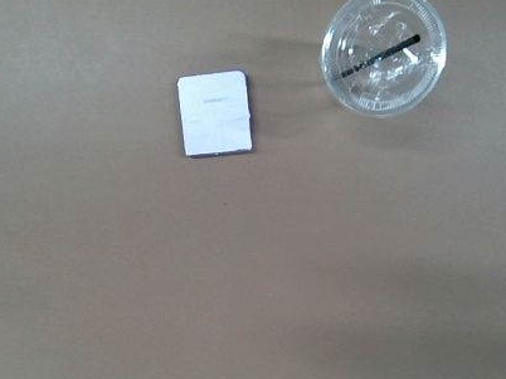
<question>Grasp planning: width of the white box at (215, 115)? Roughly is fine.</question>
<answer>3 inches</answer>
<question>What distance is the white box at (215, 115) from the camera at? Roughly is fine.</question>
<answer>22 inches</answer>
